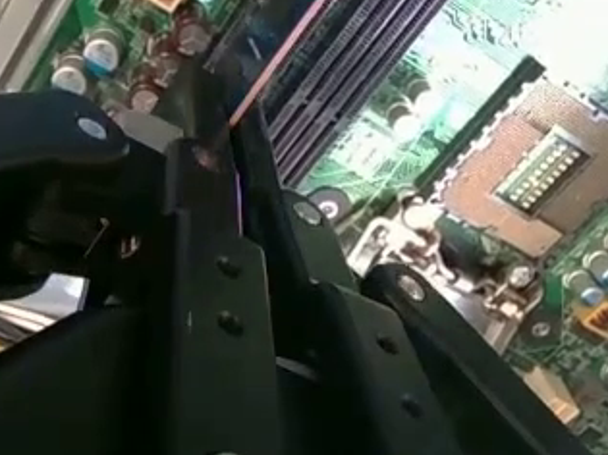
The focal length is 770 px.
the depth at the spot at (118, 430)? Use a full sentence. In camera coordinates, the spot at (118, 430) has a depth of 0.073 m.
the depth at the spot at (415, 274)? Use a full sentence. In camera coordinates, the spot at (415, 274) has a depth of 0.127 m.
the depth at the spot at (159, 292)? Use a full sentence. In camera coordinates, the spot at (159, 292) has a depth of 0.088 m.
